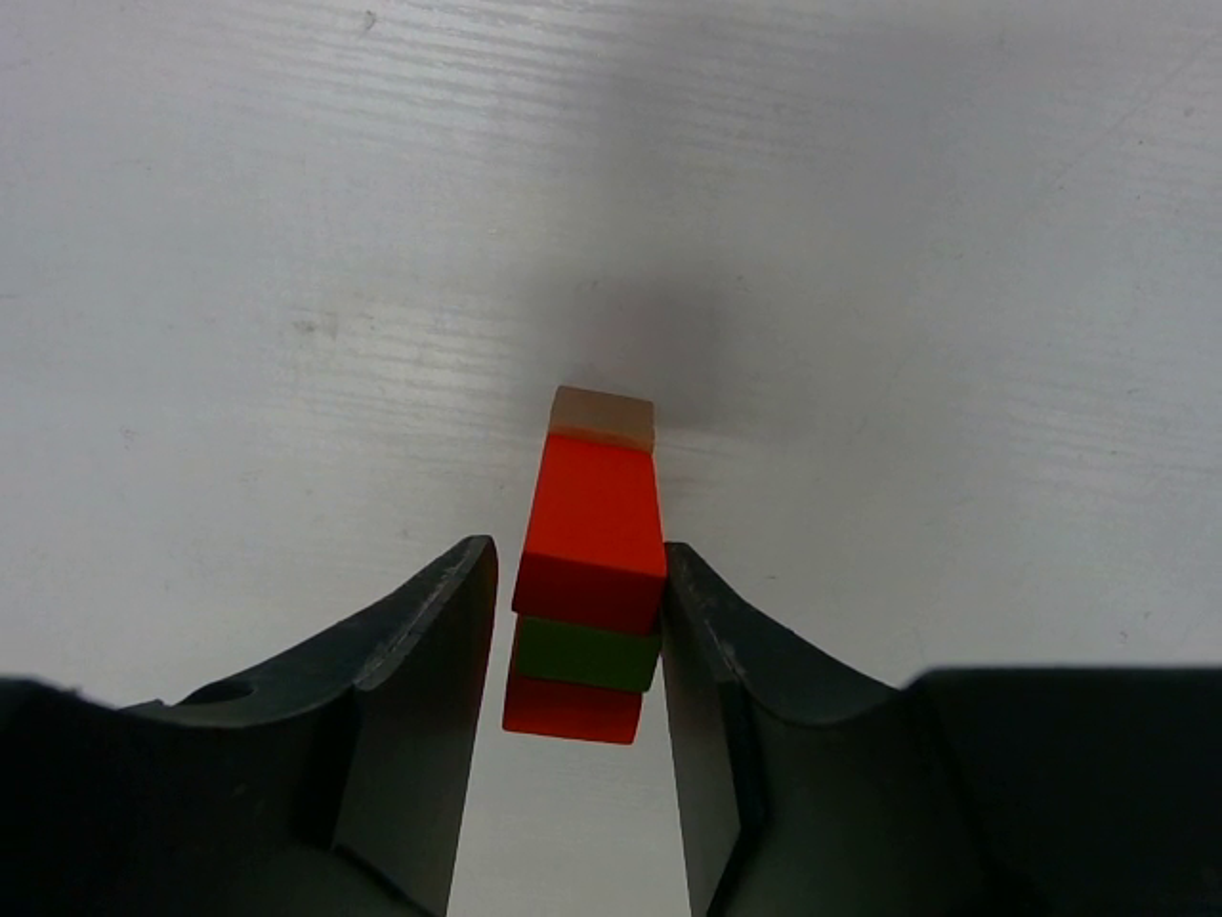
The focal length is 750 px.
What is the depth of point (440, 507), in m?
0.202
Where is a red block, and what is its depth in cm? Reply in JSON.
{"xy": [592, 572], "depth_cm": 12.3}
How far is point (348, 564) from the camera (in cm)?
21.1
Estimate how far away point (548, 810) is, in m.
0.253
